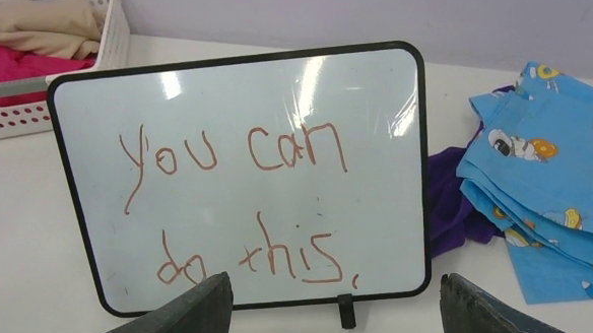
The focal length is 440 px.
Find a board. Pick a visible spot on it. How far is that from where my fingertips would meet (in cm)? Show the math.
Where the fingertips would meet: at (334, 281), depth: about 15.0 cm
Board: at (247, 158), depth: about 35.6 cm
Forward = object depth - fingertip depth = 35.6 - 15.0 = 20.6 cm
Right of the fingertips: about -7.3 cm
Down from the fingertips: about -7.6 cm
Distance = sqrt(forward^2 + right^2 + down^2) = sqrt(20.6^2 + (-7.3)^2 + (-7.6)^2) = 23.1 cm
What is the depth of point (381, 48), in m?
0.33
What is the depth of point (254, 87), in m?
0.34
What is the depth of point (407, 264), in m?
0.38
